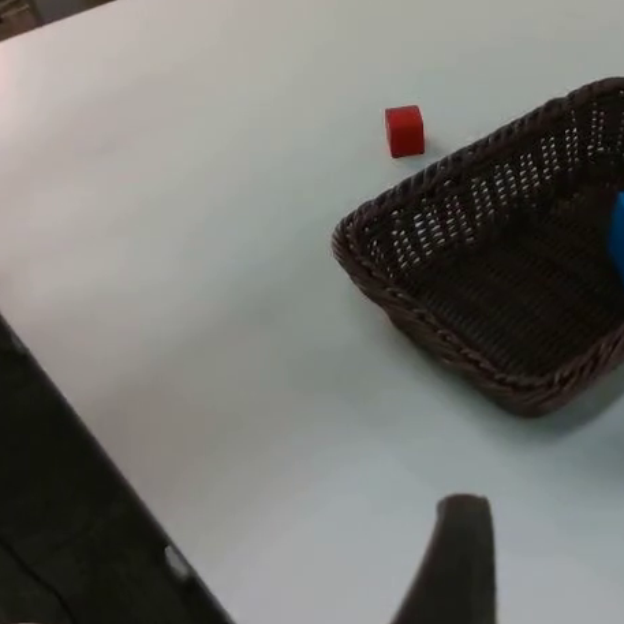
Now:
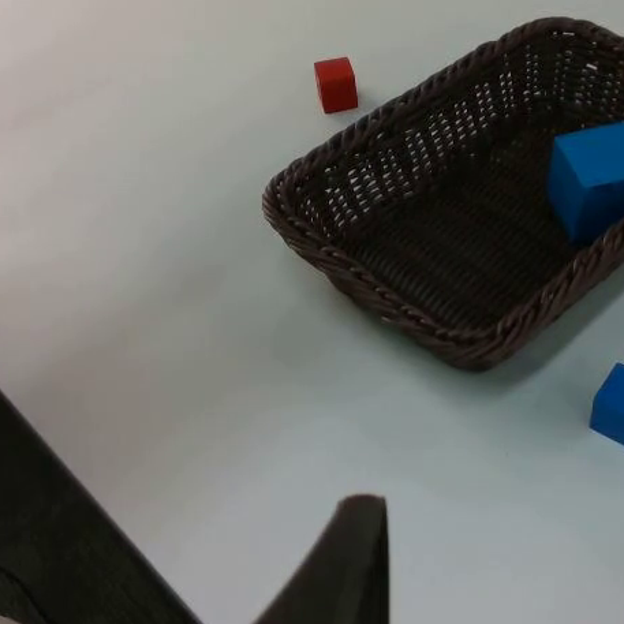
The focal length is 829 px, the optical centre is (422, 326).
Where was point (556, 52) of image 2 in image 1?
[622, 110]
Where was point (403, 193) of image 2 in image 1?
[465, 238]
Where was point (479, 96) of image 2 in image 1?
[545, 149]
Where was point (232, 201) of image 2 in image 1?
[300, 238]
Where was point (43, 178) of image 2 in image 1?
[123, 206]
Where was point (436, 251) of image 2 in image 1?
[495, 297]
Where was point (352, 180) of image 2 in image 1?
[418, 224]
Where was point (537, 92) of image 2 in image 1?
[600, 147]
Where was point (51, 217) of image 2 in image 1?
[128, 244]
